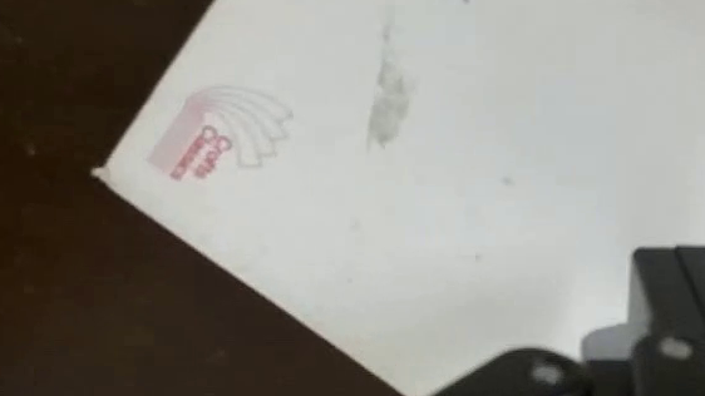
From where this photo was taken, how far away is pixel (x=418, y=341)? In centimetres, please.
I'd estimate 20.0 centimetres.

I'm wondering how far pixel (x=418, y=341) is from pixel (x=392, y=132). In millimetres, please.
I'd say 48 millimetres.

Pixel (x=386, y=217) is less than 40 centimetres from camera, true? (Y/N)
Y.

